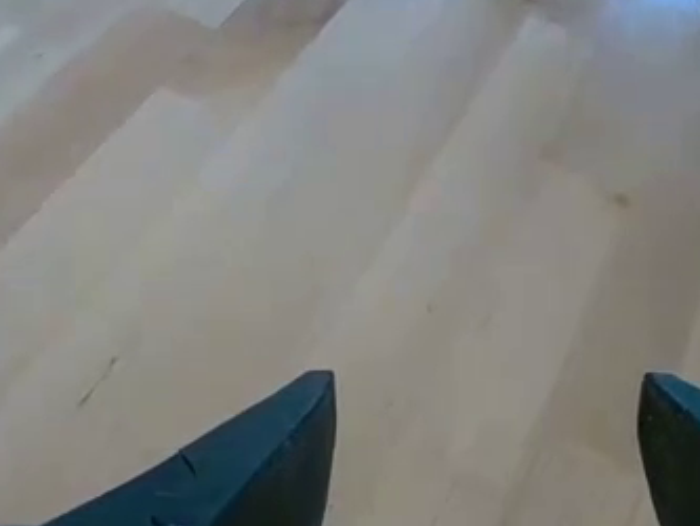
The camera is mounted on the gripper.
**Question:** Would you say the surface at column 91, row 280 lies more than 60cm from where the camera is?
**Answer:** no

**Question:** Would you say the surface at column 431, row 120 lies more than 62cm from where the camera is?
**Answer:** no

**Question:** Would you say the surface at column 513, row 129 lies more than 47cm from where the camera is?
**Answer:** no

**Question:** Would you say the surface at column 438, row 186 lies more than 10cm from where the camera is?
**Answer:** yes

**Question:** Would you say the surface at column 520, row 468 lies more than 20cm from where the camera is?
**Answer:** yes

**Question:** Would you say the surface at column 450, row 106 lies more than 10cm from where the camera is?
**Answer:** yes

